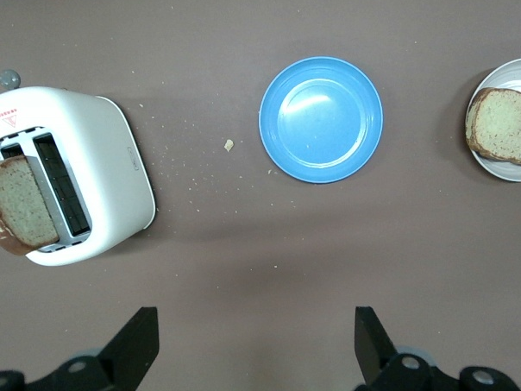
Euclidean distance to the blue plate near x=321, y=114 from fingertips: 42.8 centimetres.
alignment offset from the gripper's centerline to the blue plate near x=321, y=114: 7.9 centimetres right; 14.7 centimetres up.
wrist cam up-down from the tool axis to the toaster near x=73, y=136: 10.3 centimetres up.
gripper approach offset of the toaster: 24.6 centimetres.
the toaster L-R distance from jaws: 23.8 centimetres left.
